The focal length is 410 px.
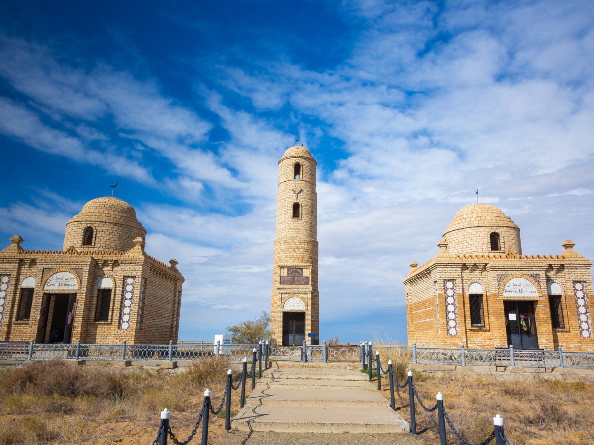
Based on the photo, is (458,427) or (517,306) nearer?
(458,427)

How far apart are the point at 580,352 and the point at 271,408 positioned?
13836 millimetres

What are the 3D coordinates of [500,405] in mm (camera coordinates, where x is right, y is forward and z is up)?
(6056, 12134, -5443)

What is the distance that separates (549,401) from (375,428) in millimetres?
6750

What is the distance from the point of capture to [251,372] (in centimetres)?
1391

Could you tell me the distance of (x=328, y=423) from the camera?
932 cm

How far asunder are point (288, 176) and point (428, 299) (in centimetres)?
1237

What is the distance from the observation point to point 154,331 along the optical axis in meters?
22.9

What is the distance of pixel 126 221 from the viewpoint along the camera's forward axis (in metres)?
24.6

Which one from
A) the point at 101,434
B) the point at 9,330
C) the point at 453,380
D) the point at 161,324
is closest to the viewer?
the point at 101,434

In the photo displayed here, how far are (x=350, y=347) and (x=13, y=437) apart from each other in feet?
46.7

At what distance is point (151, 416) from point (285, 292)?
15.3m

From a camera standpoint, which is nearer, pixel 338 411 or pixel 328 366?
pixel 338 411

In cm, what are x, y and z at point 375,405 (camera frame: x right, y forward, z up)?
(208, 1084, -488)

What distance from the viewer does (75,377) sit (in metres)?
13.5

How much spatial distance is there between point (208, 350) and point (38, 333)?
9.01 m

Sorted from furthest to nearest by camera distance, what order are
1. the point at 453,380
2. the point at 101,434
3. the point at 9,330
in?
the point at 9,330
the point at 453,380
the point at 101,434

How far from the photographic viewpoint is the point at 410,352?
1783cm

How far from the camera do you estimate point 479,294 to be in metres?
21.4

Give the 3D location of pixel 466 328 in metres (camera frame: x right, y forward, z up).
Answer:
(8.55, 20.60, -5.36)

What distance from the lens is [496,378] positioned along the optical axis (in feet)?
53.0

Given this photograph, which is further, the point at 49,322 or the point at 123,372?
the point at 49,322

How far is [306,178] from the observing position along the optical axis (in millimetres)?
28453
